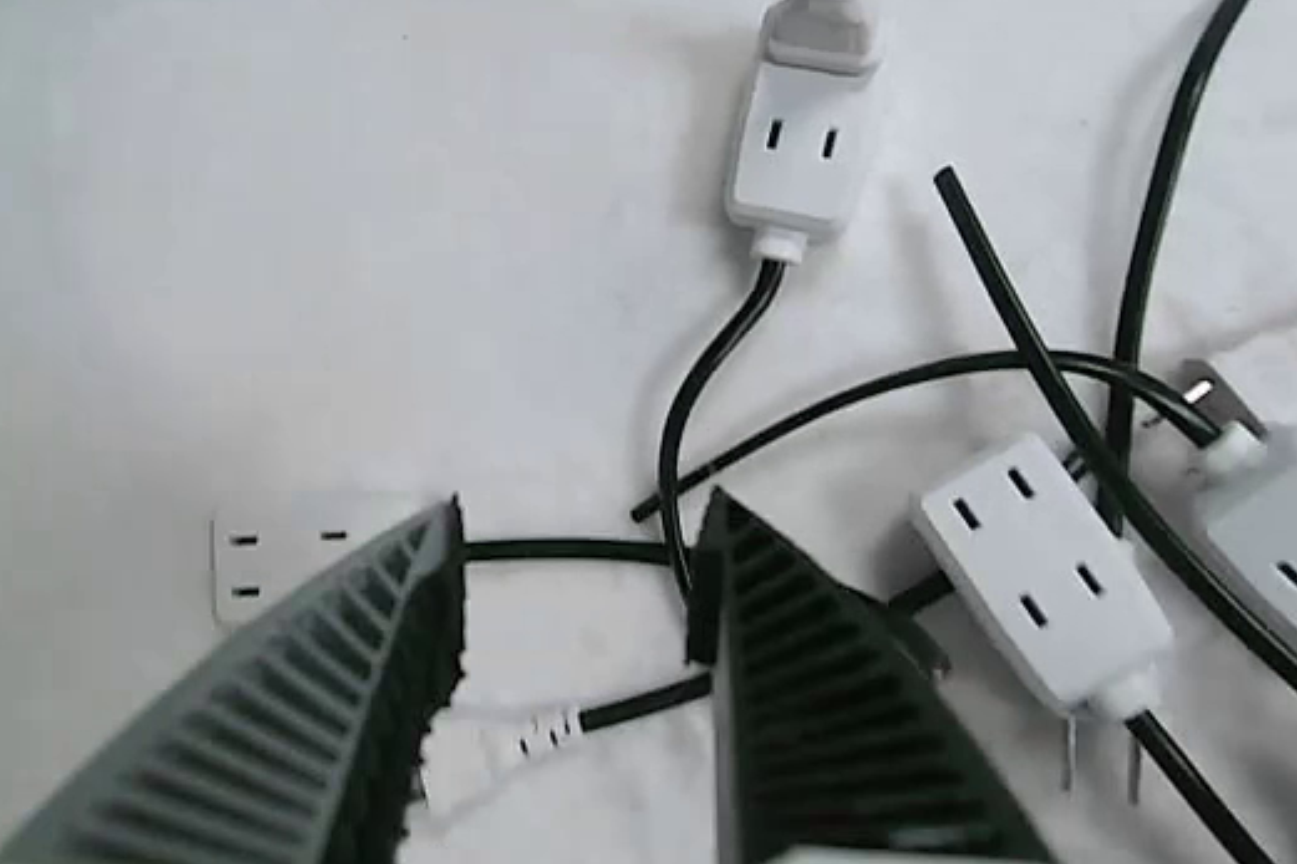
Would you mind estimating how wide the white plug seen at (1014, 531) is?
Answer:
30 millimeters
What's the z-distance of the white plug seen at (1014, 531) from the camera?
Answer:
221 millimeters
